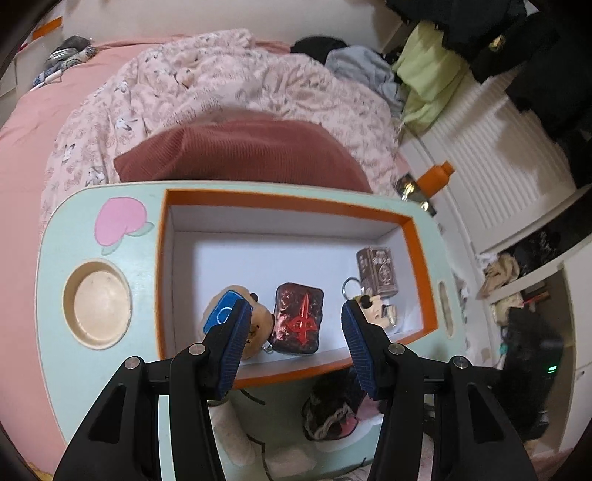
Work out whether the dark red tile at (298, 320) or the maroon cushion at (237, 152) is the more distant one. maroon cushion
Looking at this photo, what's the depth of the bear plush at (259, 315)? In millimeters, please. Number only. 164
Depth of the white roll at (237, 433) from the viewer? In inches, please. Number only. 5.5
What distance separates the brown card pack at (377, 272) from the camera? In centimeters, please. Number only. 23.3
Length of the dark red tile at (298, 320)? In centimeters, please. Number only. 5.8
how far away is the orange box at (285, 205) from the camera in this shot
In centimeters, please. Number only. 18.5
